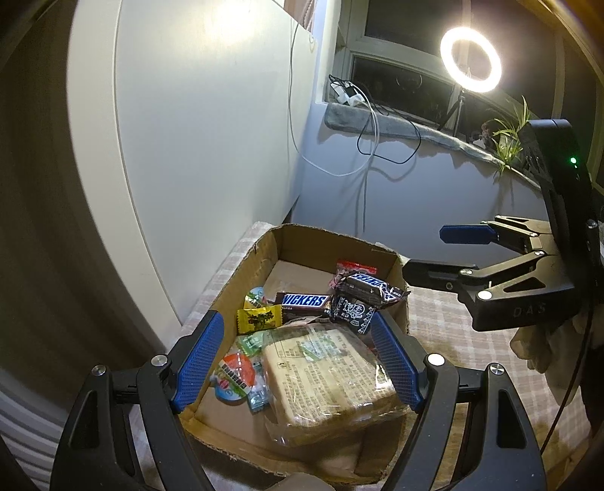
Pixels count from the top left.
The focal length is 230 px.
Which one is closer to the lens, pixel x=336, y=296 or the soft bagged bread at pixel x=327, y=378, in this image?
Answer: The soft bagged bread at pixel x=327, y=378 is nearer.
What's nearer the camera in this picture, pixel x=177, y=373 or pixel x=352, y=175?
Answer: Pixel x=177, y=373 sits closer.
Please report the distance between the lens and pixel x=324, y=329.
Answer: Roughly 0.212m from the viewpoint.
Say which is more distant from the camera: pixel x=421, y=87 or pixel x=111, y=279.
Answer: Pixel x=421, y=87 is the more distant one.
Compute the norm of the vector from the soft bagged bread at pixel x=327, y=378 to pixel x=111, y=279.
Answer: Approximately 0.179m.
Find the real distance, not the image one, between pixel x=324, y=329 and pixel x=336, y=296.
Answer: I get 0.045m.
